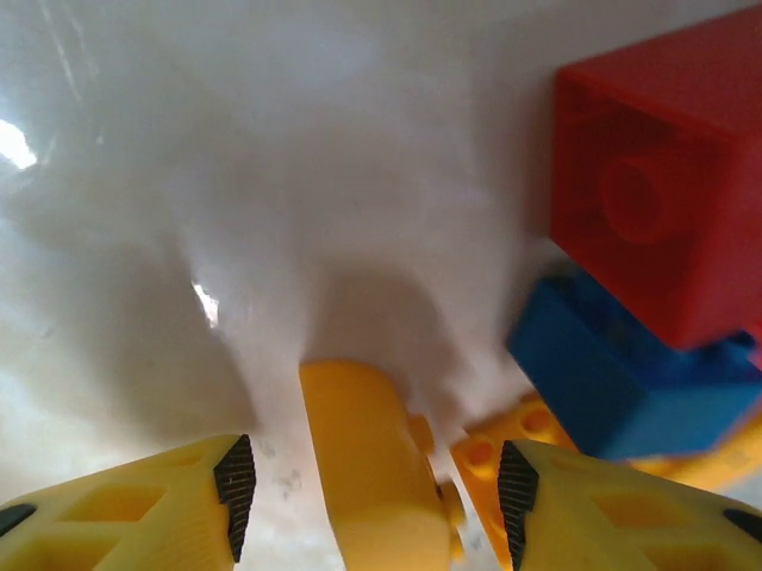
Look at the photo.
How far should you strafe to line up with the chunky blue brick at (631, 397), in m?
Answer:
right 0.041
